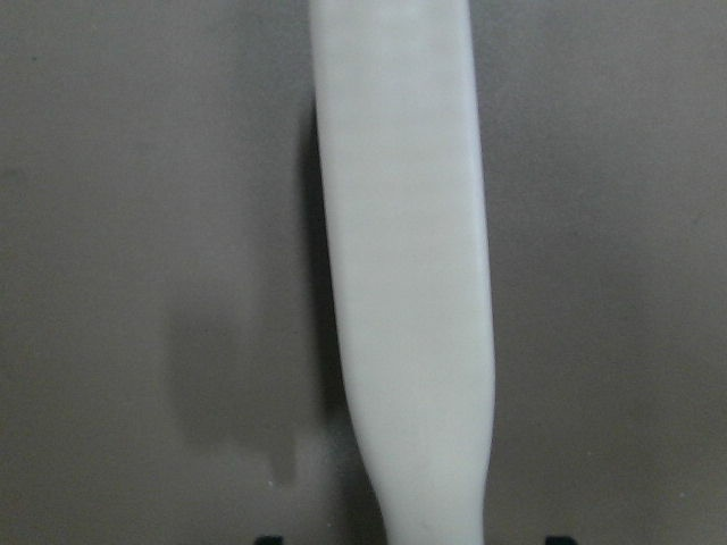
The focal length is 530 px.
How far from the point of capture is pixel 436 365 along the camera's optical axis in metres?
0.131

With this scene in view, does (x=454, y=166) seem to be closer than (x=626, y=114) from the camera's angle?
Yes

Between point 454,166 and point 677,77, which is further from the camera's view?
point 677,77

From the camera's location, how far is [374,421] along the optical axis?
132 mm

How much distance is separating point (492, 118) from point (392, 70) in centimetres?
6.8

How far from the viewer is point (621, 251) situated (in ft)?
0.613

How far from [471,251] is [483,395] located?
1.44 inches

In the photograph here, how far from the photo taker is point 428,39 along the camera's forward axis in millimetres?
130

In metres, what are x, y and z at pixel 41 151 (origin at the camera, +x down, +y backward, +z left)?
(-0.043, -0.187, 0.115)

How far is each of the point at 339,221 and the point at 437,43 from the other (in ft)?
0.166

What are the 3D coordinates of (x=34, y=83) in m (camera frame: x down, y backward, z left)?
(-0.067, -0.186, 0.118)

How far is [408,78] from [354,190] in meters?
0.031

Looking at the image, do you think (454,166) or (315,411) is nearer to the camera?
(454,166)

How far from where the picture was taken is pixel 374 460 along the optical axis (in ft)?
0.440

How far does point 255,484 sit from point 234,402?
31 millimetres

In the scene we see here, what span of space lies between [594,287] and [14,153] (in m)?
0.213

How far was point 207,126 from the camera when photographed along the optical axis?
186 mm

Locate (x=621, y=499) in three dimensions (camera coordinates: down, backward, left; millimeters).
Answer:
(83, -189, -93)

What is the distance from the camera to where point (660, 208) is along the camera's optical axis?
0.186 metres

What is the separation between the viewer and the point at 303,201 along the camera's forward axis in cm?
18.7

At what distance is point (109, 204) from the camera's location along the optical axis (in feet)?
0.615
